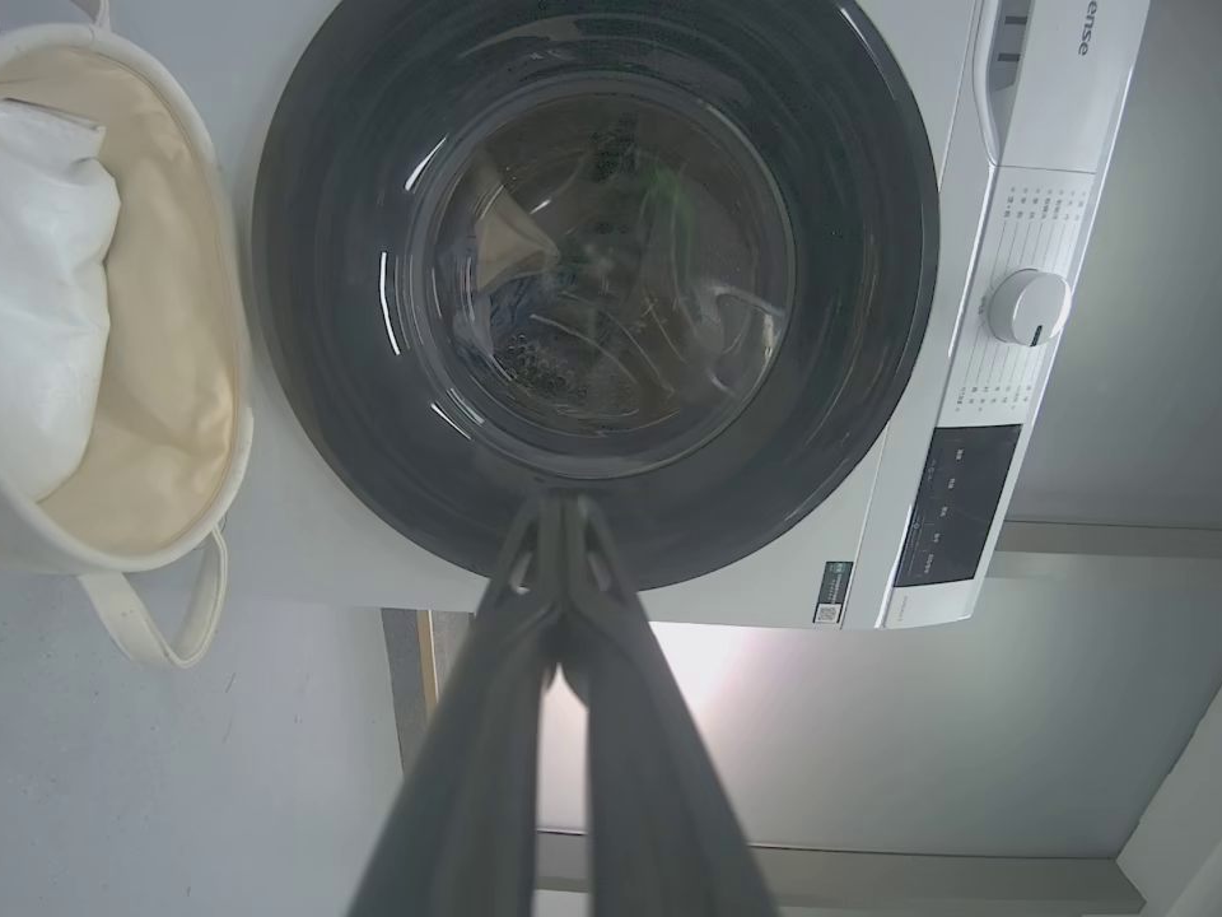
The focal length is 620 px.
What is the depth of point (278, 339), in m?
0.464
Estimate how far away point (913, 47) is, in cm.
38.6
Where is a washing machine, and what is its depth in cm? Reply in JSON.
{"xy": [665, 243], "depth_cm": 52.4}
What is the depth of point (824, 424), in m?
0.466
